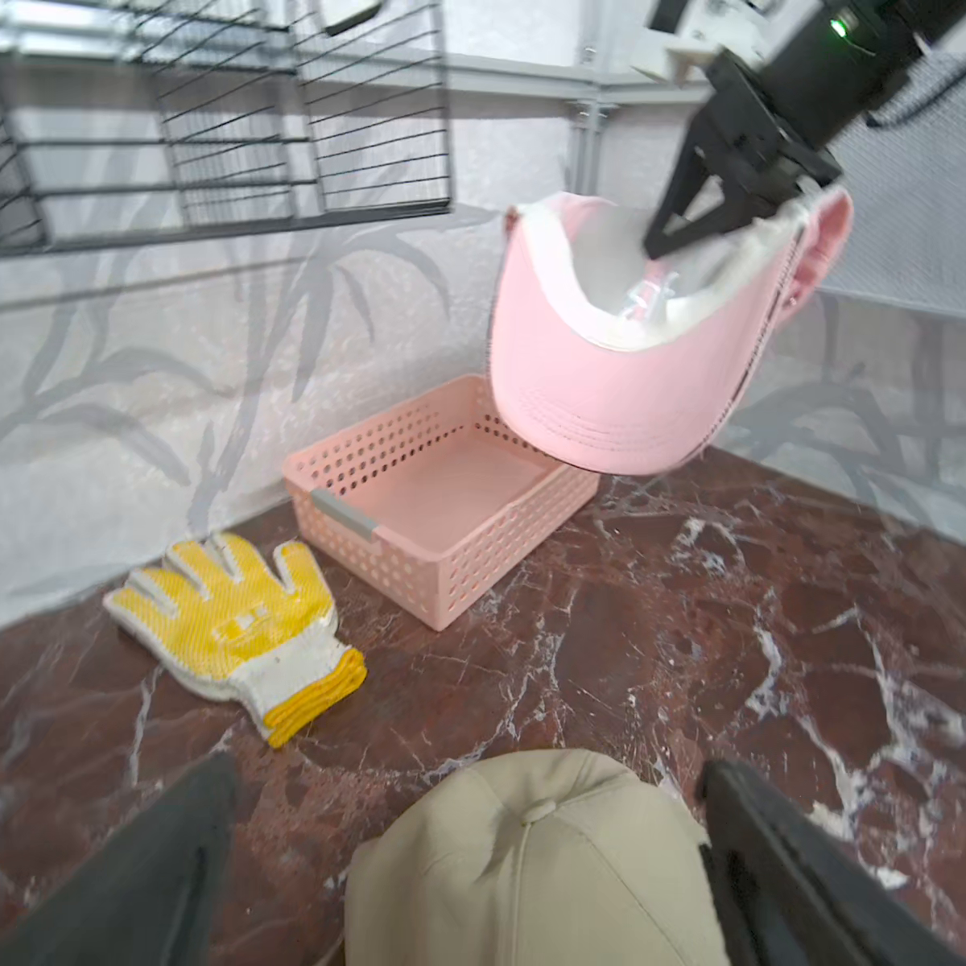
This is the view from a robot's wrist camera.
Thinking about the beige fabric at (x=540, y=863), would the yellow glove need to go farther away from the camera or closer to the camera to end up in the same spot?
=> Closer.
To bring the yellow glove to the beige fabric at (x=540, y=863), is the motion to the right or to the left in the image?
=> Right.
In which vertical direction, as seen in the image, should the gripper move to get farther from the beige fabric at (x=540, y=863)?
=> Up.
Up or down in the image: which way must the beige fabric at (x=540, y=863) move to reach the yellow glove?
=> Up.
